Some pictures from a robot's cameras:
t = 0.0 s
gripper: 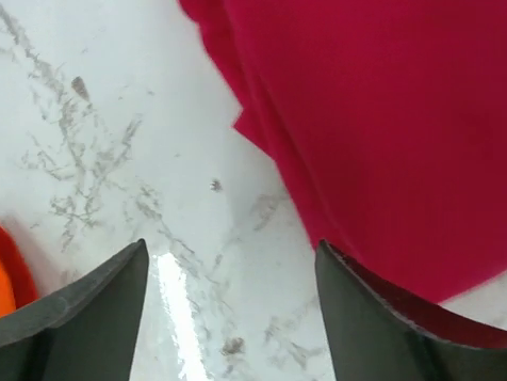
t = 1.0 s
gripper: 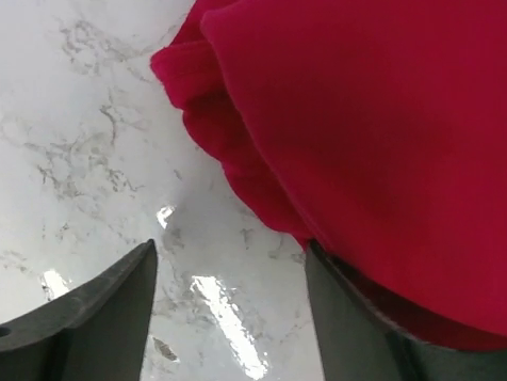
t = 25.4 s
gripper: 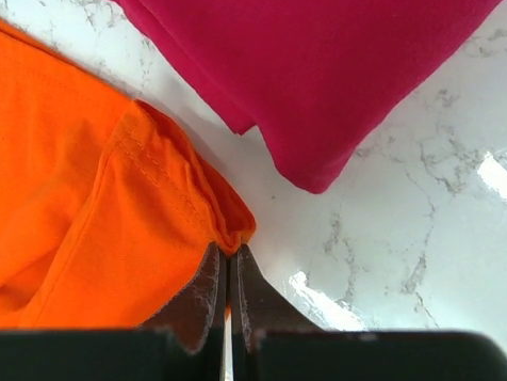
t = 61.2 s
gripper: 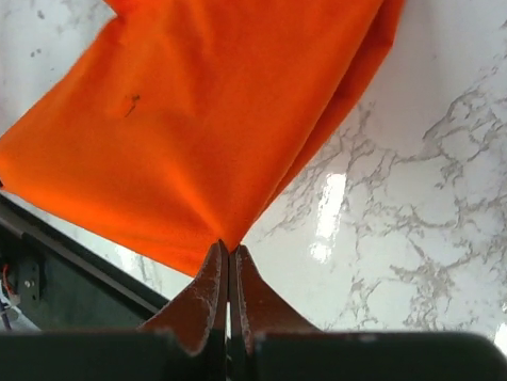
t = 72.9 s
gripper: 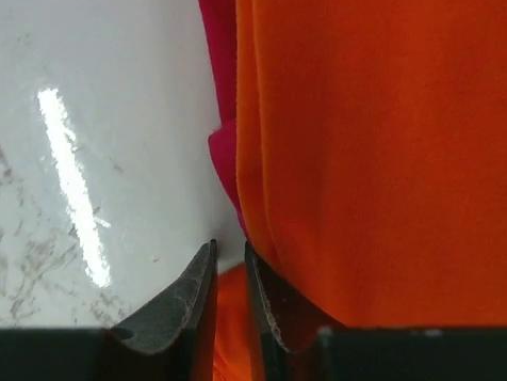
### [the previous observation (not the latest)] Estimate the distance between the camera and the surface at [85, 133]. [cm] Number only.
25.0

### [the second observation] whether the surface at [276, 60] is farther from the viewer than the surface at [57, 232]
Nope

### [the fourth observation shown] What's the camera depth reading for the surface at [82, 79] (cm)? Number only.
27.7

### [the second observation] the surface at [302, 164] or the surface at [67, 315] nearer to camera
surface at [67, 315]

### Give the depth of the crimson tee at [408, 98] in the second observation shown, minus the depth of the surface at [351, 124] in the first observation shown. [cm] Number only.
-6.6

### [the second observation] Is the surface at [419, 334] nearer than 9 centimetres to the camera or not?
Yep

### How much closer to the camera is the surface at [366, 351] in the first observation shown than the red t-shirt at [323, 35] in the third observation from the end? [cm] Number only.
2.8

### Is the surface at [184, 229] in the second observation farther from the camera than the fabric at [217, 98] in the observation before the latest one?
Nope

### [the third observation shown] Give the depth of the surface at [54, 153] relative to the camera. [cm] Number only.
21.1

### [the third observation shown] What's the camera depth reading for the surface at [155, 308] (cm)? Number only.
18.9

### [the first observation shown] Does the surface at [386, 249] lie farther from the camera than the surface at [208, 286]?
Nope

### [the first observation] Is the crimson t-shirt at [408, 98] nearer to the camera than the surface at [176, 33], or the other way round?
crimson t-shirt at [408, 98]

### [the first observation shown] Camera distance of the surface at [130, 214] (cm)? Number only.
22.2

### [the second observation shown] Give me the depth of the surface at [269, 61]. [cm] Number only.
10.9

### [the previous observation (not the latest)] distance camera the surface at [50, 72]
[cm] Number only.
39.6

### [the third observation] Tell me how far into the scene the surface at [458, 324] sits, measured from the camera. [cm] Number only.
15.4

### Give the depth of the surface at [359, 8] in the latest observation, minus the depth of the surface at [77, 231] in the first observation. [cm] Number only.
-10.9

